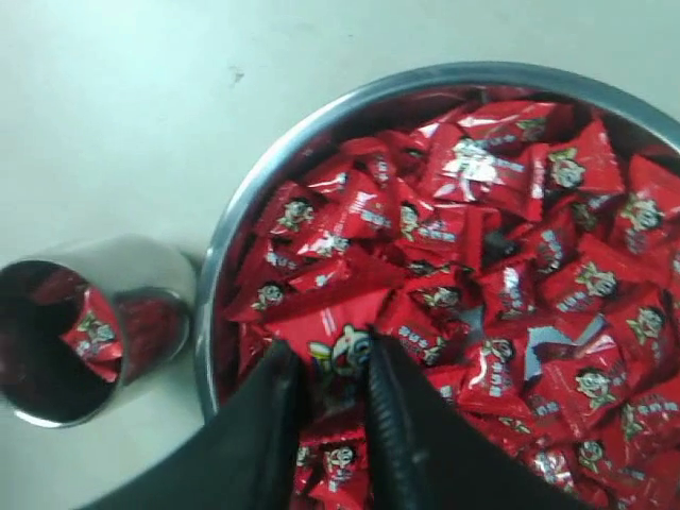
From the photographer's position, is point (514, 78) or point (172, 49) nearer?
point (514, 78)

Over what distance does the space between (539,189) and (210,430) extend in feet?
0.54

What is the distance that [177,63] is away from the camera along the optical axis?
0.855ft

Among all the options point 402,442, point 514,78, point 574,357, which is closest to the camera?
point 402,442

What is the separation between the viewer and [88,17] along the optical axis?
0.27 meters

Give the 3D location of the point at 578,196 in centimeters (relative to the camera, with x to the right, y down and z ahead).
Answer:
(9.8, -1.5, 21.4)

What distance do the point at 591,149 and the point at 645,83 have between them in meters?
0.05

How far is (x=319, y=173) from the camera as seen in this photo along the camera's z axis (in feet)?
0.75

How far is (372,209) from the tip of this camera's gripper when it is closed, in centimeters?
11.6

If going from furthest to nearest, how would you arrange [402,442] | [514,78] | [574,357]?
1. [574,357]
2. [514,78]
3. [402,442]

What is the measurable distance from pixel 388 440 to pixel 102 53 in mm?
253

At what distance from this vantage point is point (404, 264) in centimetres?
23.2

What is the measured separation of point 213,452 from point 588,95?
0.18m

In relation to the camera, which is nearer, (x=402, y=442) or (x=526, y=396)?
(x=402, y=442)

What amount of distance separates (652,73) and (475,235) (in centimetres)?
10.2

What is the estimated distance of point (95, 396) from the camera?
219 millimetres

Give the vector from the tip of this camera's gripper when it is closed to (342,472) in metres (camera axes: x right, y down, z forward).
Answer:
(0.003, 0.078, 0.121)

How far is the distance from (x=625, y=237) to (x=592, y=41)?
8.4cm

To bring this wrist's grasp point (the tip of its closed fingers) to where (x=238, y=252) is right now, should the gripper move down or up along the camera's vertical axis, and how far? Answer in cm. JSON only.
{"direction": "up", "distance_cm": 2.3}

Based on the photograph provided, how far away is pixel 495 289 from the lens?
220mm

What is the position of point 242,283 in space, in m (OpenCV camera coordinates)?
(-0.043, 0.023, 0.236)

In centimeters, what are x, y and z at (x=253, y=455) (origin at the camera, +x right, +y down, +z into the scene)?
(-1.1, 3.0, 7.0)

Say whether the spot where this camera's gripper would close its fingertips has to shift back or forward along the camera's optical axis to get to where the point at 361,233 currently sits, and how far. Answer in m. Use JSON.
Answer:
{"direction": "forward", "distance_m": 0.110}

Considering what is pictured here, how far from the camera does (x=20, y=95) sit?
28.0 centimetres

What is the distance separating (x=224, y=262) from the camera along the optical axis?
0.23 m

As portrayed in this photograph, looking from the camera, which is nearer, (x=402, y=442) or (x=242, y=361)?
(x=402, y=442)

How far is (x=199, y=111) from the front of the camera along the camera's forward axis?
0.26 metres
